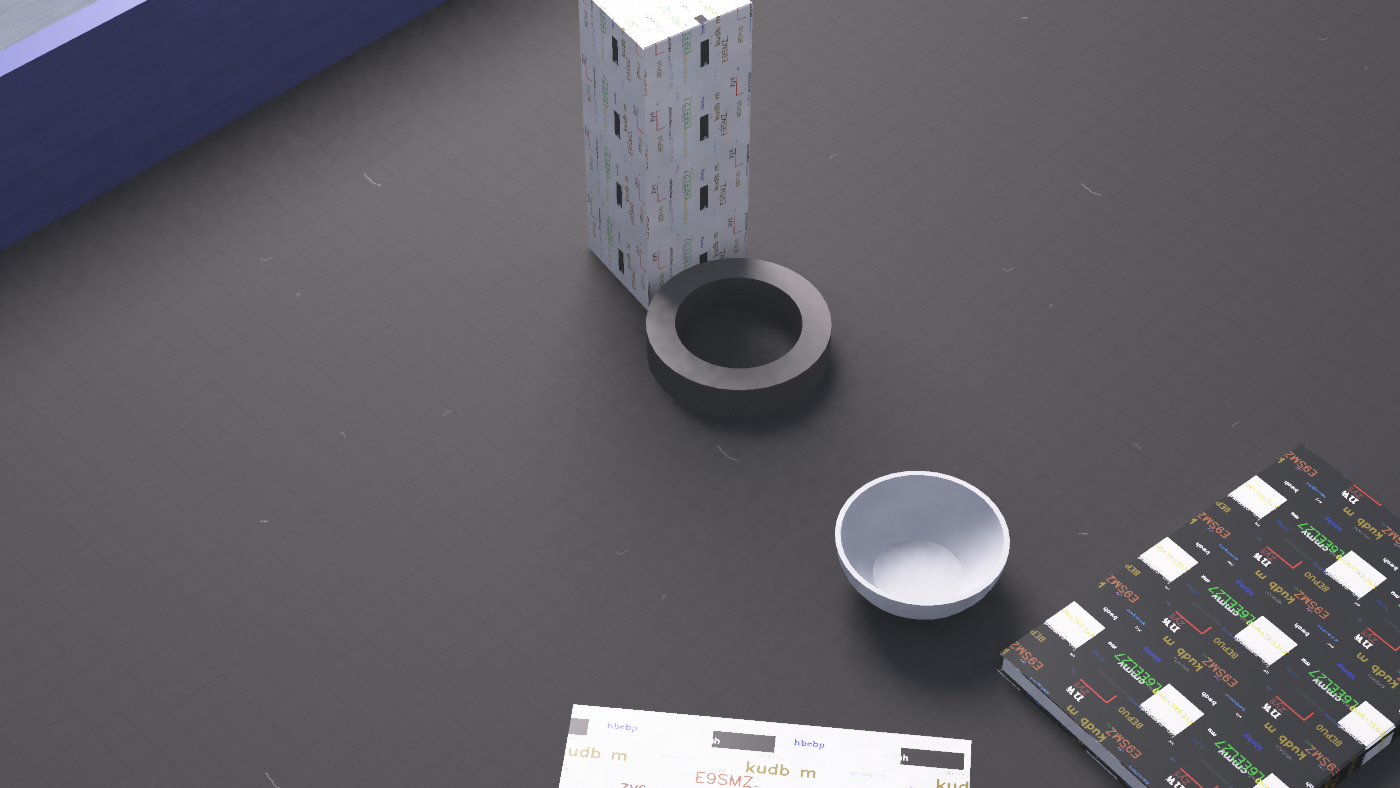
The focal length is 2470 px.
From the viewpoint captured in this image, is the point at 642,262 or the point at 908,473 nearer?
the point at 908,473

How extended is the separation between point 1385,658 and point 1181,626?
4.23 inches

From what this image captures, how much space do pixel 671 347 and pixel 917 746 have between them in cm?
29.7

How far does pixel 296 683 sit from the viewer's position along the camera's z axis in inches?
51.80

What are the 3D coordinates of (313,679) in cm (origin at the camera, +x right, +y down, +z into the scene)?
(-20.6, 15.2, 131.8)

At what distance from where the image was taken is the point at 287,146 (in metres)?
1.609

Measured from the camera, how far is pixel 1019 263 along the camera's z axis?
1536 mm

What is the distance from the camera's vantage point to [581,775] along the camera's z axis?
127.6 cm

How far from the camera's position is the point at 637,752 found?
4.219 feet

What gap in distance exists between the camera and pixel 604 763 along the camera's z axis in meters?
1.281

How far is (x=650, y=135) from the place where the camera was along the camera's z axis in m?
1.404

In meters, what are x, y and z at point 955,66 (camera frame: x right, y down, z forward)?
(0.172, -0.221, 1.666)

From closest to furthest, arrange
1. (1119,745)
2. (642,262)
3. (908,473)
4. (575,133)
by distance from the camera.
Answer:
1. (1119,745)
2. (908,473)
3. (642,262)
4. (575,133)

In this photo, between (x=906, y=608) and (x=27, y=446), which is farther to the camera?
(x=27, y=446)

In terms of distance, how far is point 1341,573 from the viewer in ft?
4.425

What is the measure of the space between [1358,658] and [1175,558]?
0.111 m

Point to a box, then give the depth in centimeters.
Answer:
(665, 134), 141.1 centimeters

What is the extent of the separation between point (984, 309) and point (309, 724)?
0.489 metres
